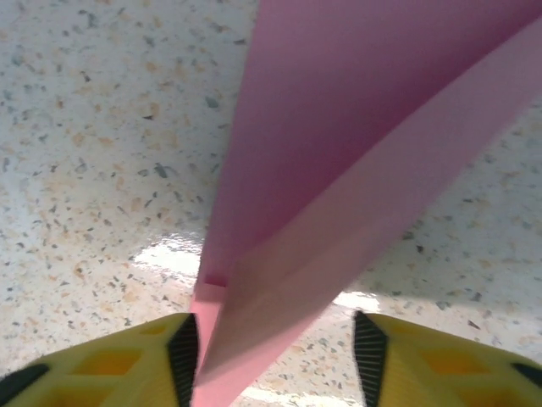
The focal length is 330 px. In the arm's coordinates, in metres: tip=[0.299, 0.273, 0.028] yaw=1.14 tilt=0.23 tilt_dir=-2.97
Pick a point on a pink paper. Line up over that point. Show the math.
Pink paper: at (340, 72)
Where the gripper would land: (283, 299)
Gap right in the image ~ 0.016 m
Gap up in the image ~ 0.069 m
Image right, in the arm's axes = (cos(yaw), sin(yaw)) = (cos(1.14), sin(1.14)) = (0.418, 0.909)
Image up, in the arm's axes = (-sin(yaw), cos(yaw)) = (-0.909, 0.418)
Move = gap right * image right + gap up * image up = 0.016 * (0.418, 0.909) + 0.069 * (-0.909, 0.418) = (-0.056, 0.043) m
Target = tip + move = (0.299, 0.273) + (-0.056, 0.043) = (0.243, 0.316) m
Length of the move = sqrt((-0.056)**2 + 0.043**2) = 0.071 m
Lined up before moving (within 0.02 m)? 0.071 >= 0.02, so no
